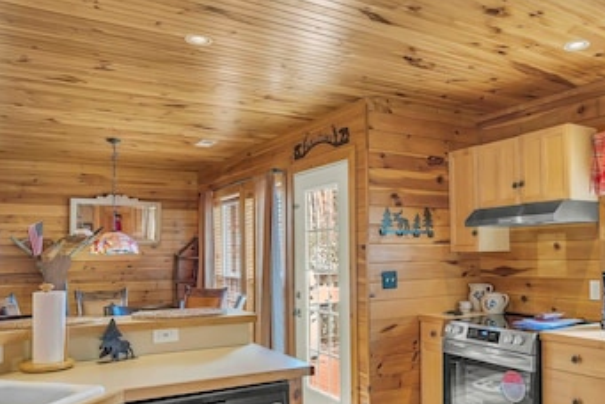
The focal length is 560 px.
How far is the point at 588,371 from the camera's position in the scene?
105 inches

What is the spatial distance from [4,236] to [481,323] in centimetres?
532

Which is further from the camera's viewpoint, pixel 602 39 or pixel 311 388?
pixel 311 388

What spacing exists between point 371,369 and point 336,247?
975 millimetres

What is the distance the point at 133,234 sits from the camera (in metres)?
7.07

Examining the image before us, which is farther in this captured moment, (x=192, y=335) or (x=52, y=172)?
(x=52, y=172)

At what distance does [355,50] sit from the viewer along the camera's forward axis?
9.87 ft

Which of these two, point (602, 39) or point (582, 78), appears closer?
point (602, 39)

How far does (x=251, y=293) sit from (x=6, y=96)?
2.70m

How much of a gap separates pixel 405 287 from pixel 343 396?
3.12 feet

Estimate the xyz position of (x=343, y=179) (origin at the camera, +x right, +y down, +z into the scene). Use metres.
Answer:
(0.32, -0.15, 4.10)

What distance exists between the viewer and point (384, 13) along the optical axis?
101 inches

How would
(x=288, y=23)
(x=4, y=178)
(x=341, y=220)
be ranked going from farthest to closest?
(x=4, y=178) → (x=341, y=220) → (x=288, y=23)

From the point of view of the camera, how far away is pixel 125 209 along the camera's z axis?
7.06m

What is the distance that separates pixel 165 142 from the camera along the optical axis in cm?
571

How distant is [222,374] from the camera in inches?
85.7

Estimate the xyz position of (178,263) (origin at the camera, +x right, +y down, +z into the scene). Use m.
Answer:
(-1.50, 0.79, 7.23)

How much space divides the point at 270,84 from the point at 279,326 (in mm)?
2134

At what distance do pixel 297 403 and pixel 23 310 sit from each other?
16.9 ft

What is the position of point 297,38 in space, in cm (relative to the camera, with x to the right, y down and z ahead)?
(-1, -81, 289)

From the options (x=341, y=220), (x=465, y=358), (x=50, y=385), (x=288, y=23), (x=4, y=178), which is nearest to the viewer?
(x=50, y=385)

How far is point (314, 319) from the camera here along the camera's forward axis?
4.54 meters

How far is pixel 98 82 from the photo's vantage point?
12.4 ft
